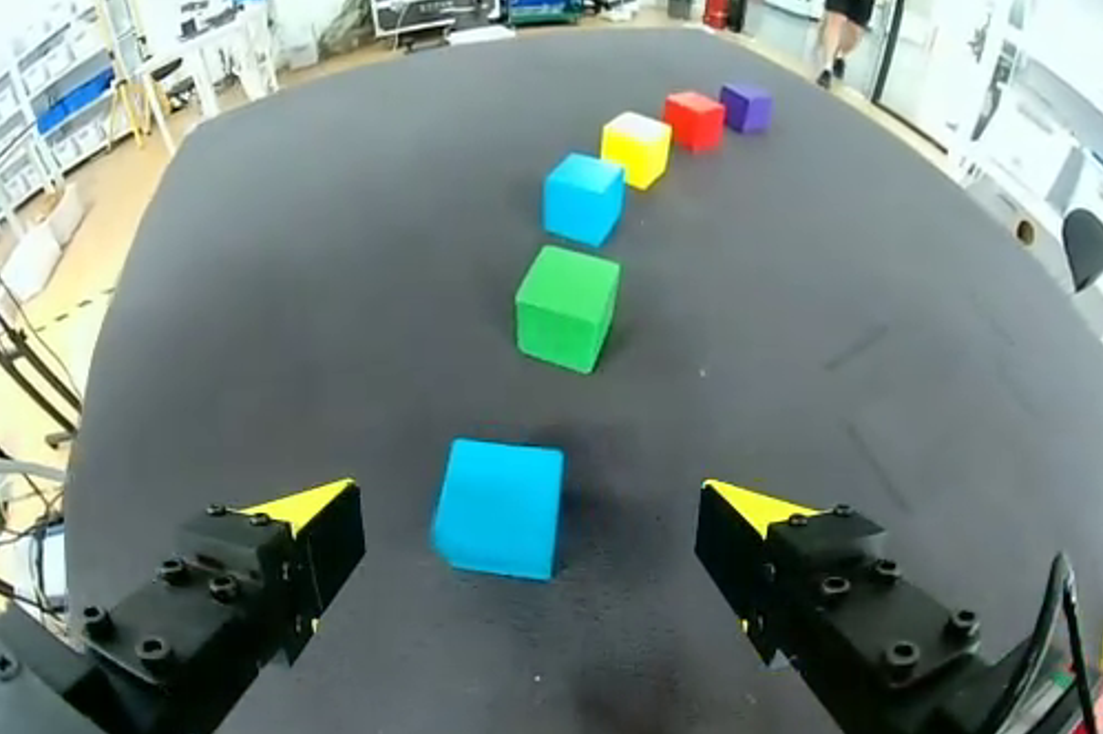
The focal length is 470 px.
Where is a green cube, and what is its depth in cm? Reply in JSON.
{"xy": [564, 301], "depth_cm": 15.4}
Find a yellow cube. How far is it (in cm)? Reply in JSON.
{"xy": [633, 140], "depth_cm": 23.8}
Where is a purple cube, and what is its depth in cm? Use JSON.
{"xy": [746, 102], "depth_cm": 29.5}
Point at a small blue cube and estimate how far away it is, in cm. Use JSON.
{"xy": [584, 191], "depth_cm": 20.2}
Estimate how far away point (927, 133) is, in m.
2.19
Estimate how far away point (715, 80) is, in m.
0.39
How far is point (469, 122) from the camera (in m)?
0.31
